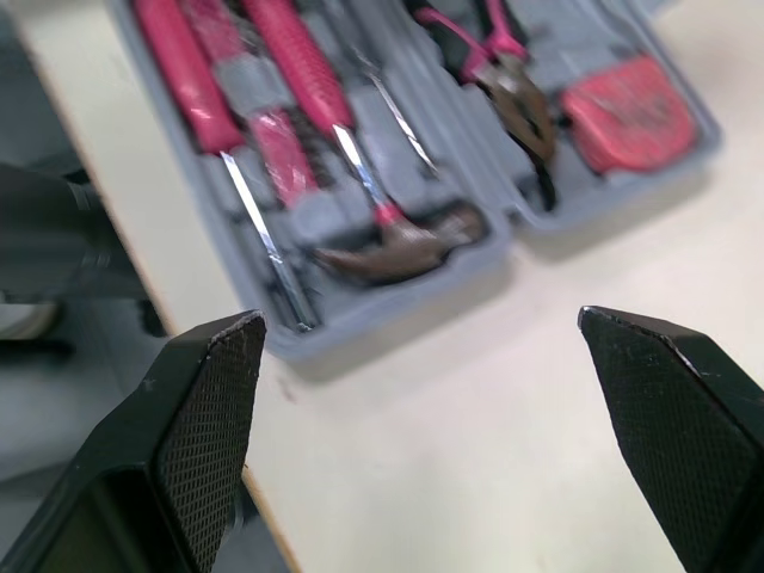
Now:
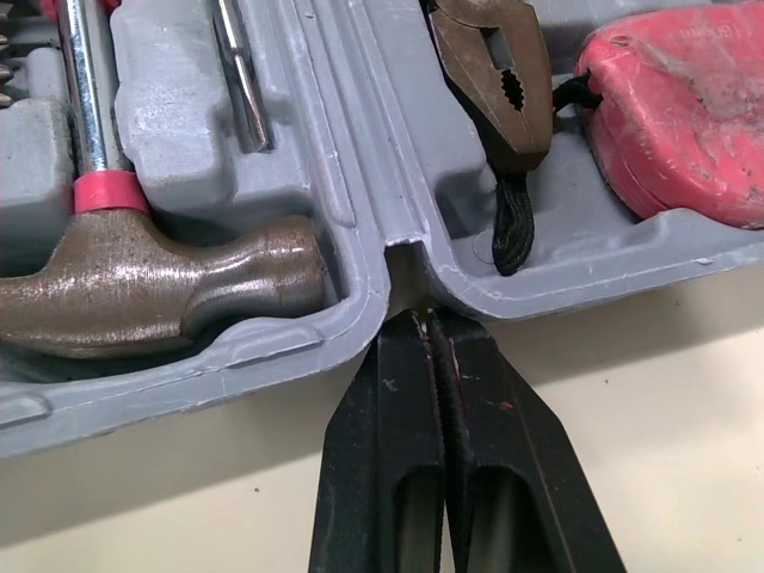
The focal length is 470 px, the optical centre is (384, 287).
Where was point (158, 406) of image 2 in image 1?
[442, 284]
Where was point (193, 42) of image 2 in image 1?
[397, 139]
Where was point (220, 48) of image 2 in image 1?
[407, 138]
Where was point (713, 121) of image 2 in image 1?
[625, 126]
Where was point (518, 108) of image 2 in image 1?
[540, 138]
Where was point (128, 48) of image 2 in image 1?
[372, 148]
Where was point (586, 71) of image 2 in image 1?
[564, 109]
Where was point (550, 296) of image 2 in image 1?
[570, 217]
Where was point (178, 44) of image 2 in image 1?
[391, 141]
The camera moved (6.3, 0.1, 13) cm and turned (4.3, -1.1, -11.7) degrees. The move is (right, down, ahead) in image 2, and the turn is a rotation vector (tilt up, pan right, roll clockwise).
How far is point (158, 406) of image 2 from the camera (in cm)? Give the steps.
In image 1: (442, 284)
Lens distortion: small
Corrected for the turn = (442, 284) rotated by (-4.3, 1.1, 11.7) degrees = (447, 332)
Shift in x = 447 − 158 = 289 px
Pixels from centre = 447 − 384 = 63 px
Depth = (focal length × move right − pixels from centre × move ahead) / shift = (470 × 6.3 − 63 × 13) / 289 = (2961 − 819) / 289 = 2142 / 289 = 7.4 cm
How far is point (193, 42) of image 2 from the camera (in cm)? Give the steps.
In image 1: (397, 139)
Lens distortion: small
Corrected for the turn = (397, 139) rotated by (-4.3, 1.1, 11.7) degrees = (431, 183)
Shift in x = 431 − 193 = 238 px
Pixels from centre = 431 − 384 = 47 px
Depth = (focal length × move right − pixels from centre × move ahead) / shift = (470 × 6.3 − 47 × 13) / 238 = (2961 − 611) / 238 = 2350 / 238 = 9.9 cm
